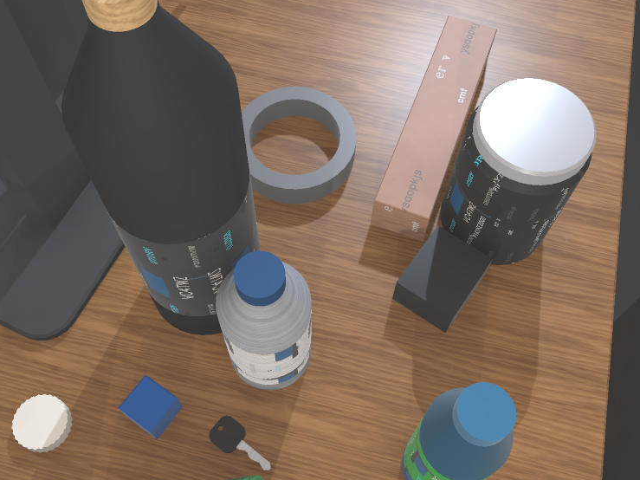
What's the distance from my viewpoint to the jar near <517, 167>? Round it.
It's roughly 47 cm from the lens.
What depth does the camera see pixel <117, 293> at? Round it.
Looks like 57 cm.
depth from camera for the bottle near <266, 321>
Round it.
I'd say 44 cm.
